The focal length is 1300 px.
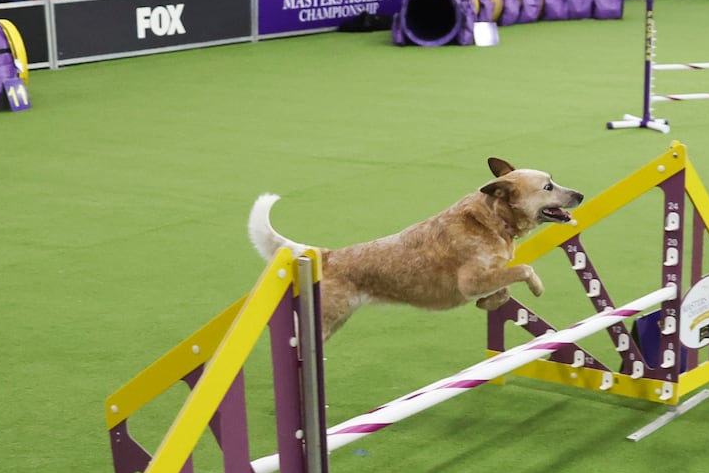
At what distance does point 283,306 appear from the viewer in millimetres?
3331

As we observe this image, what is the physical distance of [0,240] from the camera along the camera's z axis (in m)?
7.52

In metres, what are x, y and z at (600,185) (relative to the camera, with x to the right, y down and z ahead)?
(1.61, -0.34, 8.74)

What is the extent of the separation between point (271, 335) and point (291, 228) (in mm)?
4385

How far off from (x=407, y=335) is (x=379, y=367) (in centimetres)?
45

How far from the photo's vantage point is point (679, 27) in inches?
734

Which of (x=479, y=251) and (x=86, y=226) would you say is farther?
(x=86, y=226)

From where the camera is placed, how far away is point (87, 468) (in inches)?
177

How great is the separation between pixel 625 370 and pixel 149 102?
8.22 meters

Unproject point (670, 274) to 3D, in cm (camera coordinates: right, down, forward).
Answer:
(117, 14, 494)

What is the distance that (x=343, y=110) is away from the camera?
39.0ft

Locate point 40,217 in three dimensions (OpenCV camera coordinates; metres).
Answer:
(-1.97, -0.12, 8.07)

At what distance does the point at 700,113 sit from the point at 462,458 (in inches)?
307

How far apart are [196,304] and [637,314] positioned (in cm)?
224

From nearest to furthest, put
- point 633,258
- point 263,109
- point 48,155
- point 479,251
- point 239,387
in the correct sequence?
1. point 239,387
2. point 479,251
3. point 633,258
4. point 48,155
5. point 263,109

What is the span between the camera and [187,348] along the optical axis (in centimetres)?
353

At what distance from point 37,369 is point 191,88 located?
27.2ft

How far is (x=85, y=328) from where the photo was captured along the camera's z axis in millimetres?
5923

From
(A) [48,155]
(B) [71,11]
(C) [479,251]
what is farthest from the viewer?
(B) [71,11]

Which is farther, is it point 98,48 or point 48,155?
point 98,48

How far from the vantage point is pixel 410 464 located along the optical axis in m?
4.58

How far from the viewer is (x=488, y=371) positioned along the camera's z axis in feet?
13.7

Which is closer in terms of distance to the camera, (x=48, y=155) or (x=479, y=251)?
(x=479, y=251)
